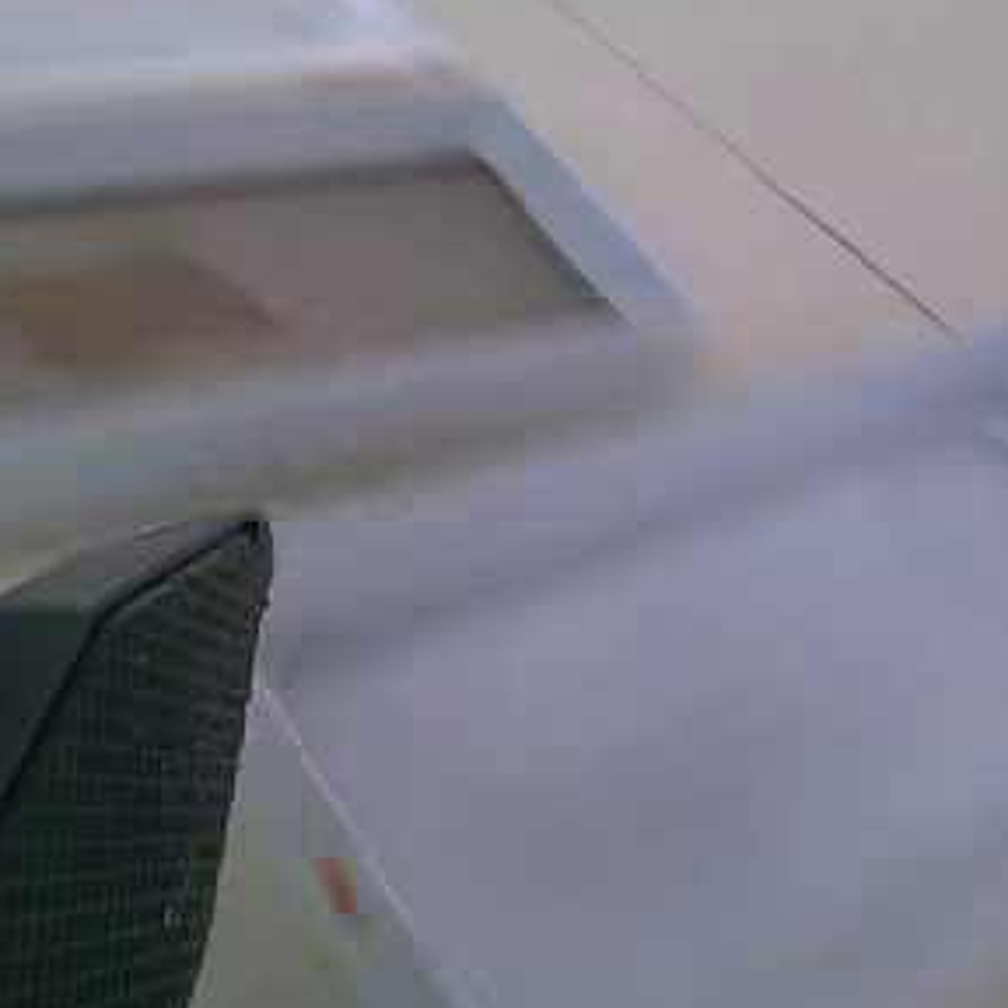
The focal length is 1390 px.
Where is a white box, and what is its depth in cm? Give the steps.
Location: (897, 743)
Edge pixels: (621, 441), (976, 998)
Size in pixels = √((976 − 621)² + (998 − 441)²) = 661 px
Real size ≈ 10.3 cm
Depth = focal length × real size / size in pixels = 1390 × 10.3 / 661 = 21.7 cm
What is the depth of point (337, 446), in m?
0.242
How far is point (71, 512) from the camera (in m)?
0.219
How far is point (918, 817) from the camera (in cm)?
20.6
